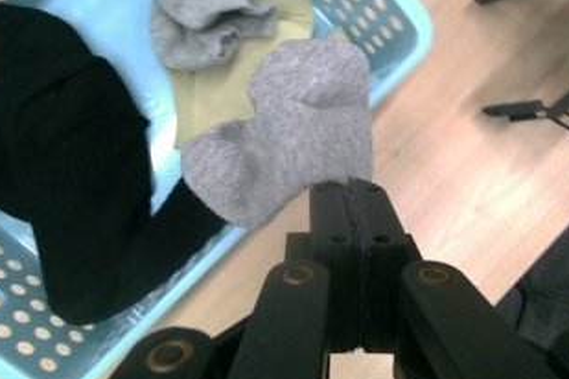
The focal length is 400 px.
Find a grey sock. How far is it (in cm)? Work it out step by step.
Location: (207, 15)
Edge pixels: (151, 17), (273, 17)
Apparent span = 273 - 151 = 122 px
Physical span: about 7.6 cm
Depth = focal length * physical span / apparent span = 400 * 7.6 / 122 = 24.9 cm
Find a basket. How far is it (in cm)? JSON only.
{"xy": [46, 356], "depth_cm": 22.5}
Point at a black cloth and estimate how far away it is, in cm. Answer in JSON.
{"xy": [46, 160], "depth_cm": 25.9}
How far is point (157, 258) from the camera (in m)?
0.268
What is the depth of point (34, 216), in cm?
25.9
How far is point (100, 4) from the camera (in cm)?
26.9
